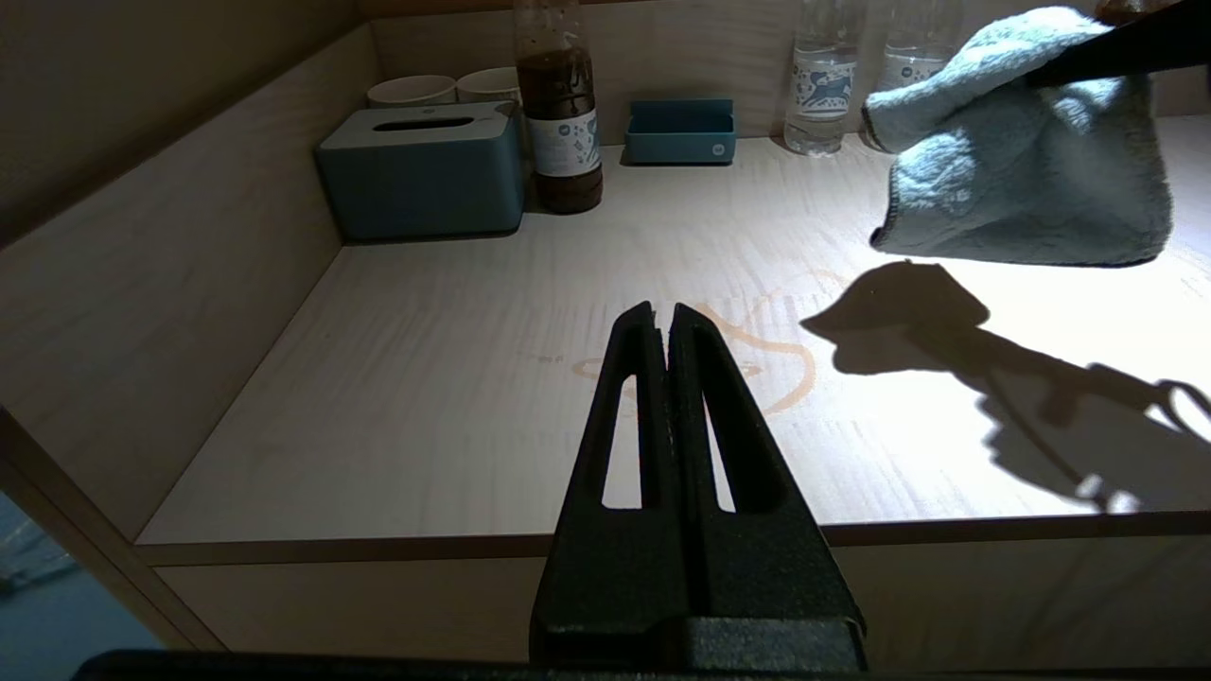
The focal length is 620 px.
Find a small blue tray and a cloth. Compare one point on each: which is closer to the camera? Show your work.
Small blue tray: at (680, 131), depth ≈ 67.3 cm
Cloth: at (1021, 180), depth ≈ 30.2 cm
Compare the depths: 30.2 < 67.3
Answer: cloth
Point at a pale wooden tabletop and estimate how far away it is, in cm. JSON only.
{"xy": [425, 377], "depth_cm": 41.5}
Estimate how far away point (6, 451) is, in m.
0.27
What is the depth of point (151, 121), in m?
0.36
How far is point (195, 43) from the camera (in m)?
0.40
